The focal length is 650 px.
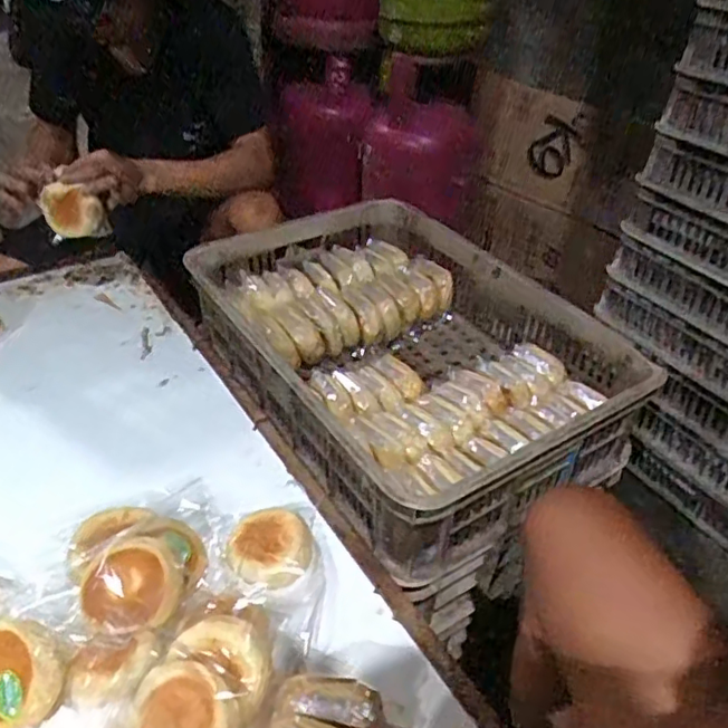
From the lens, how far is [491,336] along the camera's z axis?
3.578 feet

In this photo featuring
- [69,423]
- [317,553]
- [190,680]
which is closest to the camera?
[190,680]

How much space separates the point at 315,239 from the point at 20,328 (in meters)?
0.507

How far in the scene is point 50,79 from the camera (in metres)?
1.324

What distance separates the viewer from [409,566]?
734 millimetres

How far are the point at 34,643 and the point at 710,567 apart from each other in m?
1.054

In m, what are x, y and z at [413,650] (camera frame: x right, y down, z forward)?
(0.049, 0.285, 0.650)

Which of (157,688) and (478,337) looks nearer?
(157,688)

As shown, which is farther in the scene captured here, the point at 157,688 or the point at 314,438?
the point at 314,438

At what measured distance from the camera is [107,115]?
1353mm

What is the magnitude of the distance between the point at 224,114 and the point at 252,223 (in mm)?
274

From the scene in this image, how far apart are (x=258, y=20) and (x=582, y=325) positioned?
78.0 cm

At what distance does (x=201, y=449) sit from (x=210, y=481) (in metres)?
0.074

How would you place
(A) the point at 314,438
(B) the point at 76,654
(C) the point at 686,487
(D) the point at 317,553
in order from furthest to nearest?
(C) the point at 686,487
(A) the point at 314,438
(D) the point at 317,553
(B) the point at 76,654

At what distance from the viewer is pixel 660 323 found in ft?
3.616

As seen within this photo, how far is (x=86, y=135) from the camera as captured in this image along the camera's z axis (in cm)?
140.8

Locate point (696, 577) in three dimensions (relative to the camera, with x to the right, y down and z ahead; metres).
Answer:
(0.578, 0.372, 1.136)

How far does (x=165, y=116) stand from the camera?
4.327ft

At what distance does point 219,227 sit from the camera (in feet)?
3.845

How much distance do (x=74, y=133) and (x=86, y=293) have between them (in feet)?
1.509

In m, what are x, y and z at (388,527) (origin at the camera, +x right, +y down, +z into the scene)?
(0.027, 0.185, 0.740)

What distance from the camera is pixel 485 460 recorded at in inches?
29.82

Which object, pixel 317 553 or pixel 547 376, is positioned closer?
pixel 317 553
